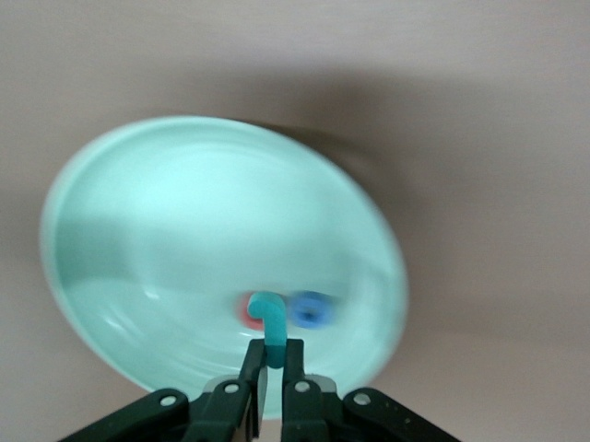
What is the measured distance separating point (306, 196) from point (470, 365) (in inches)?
6.29

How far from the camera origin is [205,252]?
21.1 cm

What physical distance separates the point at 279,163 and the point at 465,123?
91mm

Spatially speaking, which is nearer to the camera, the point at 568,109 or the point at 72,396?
the point at 568,109

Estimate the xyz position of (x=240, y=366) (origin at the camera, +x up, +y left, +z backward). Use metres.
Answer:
(-0.096, 0.039, -0.242)

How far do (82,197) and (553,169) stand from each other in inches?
9.45

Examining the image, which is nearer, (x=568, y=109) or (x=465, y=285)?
(x=568, y=109)

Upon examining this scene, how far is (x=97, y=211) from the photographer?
196 mm

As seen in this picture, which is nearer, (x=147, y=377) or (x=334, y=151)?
(x=334, y=151)

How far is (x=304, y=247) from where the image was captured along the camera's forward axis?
0.661ft

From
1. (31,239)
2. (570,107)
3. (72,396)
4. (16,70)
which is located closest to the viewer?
(570,107)

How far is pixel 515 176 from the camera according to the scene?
17.7 cm

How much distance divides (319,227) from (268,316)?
0.06 meters

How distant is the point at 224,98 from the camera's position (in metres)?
0.18

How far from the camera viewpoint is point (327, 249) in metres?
0.20

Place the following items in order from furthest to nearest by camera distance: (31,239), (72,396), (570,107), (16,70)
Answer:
(72,396), (31,239), (16,70), (570,107)

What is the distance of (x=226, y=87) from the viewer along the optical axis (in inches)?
6.83

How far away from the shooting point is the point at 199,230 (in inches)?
8.06

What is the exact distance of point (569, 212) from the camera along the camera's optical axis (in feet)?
0.60

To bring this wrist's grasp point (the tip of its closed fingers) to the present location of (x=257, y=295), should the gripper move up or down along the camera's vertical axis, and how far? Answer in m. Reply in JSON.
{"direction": "up", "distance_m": 0.031}

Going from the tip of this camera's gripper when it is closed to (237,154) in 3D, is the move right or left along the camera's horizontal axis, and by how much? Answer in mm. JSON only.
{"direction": "left", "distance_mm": 20}

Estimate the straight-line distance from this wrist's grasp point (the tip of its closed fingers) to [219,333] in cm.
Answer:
8.3

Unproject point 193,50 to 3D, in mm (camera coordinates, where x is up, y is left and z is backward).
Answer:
(83, 50, -168)

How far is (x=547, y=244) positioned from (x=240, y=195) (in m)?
0.17

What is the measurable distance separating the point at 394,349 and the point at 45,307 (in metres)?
0.24

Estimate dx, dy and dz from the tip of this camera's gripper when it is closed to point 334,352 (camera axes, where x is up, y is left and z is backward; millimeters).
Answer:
(-17, -33, -58)

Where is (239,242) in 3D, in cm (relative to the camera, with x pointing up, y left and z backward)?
(-1.0, 3.4, -20.5)
